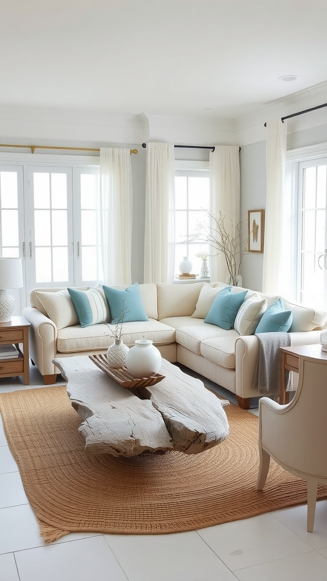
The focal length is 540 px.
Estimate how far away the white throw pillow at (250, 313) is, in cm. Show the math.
Opposite edges: (258, 297), (239, 335)
Actual size ~ 37.0 cm
Size in the image = sqrt((258 - 239)**2 + (335 - 297)**2) = 42 px
Distance from the camera = focal length * actual size / size in the image = 540 * 37.0 / 42 = 475.7 cm
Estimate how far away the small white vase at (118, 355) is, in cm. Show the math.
Opposite edges: (117, 338), (117, 368)
Actual size ~ 21.1 cm
Size in the image = 368 - 338 = 30 px
Distance from the camera = focal length * actual size / size in the image = 540 * 21.1 / 30 = 379.8 cm
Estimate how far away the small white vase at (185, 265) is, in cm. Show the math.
Opposite edges: (185, 256), (185, 274)
Actual size ~ 22.8 cm
Size in the image = 274 - 256 = 18 px
Distance from the camera = focal length * actual size / size in the image = 540 * 22.8 / 18 = 684.0 cm
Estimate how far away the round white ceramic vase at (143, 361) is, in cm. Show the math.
Opposite edges: (143, 339), (143, 378)
Actual size ~ 25.4 cm
Size in the image = 378 - 339 = 39 px
Distance from the camera = focal length * actual size / size in the image = 540 * 25.4 / 39 = 351.7 cm
